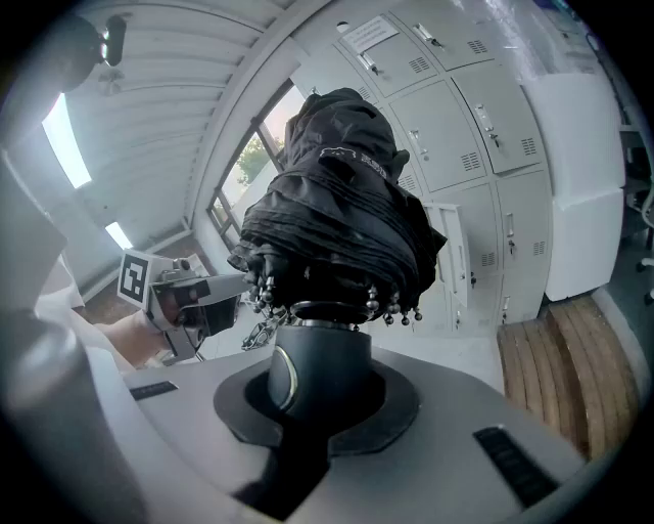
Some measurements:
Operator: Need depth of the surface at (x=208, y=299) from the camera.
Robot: 15.6 centimeters.
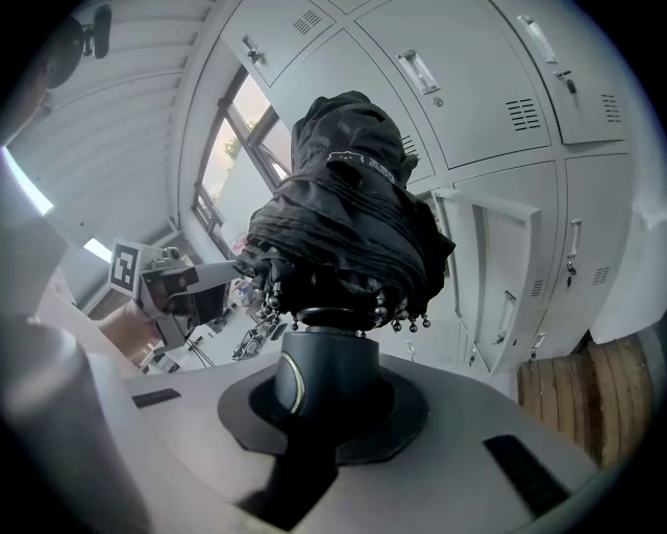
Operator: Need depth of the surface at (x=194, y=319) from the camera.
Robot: 19.4 centimeters.
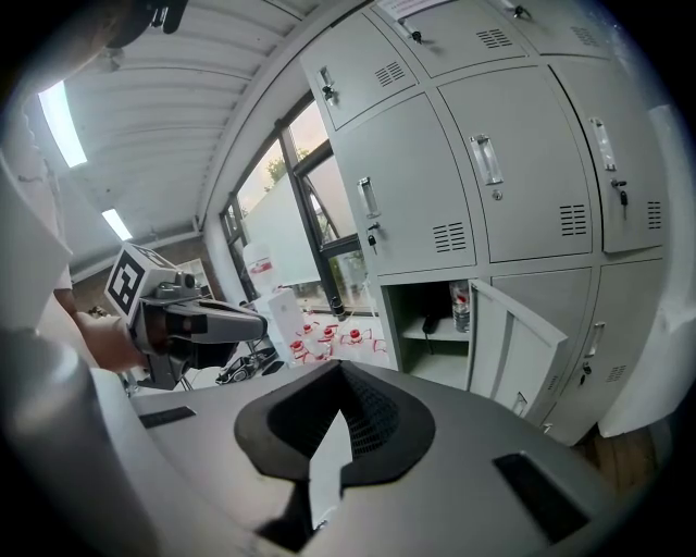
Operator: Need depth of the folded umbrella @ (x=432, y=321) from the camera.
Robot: 54.9 centimeters.
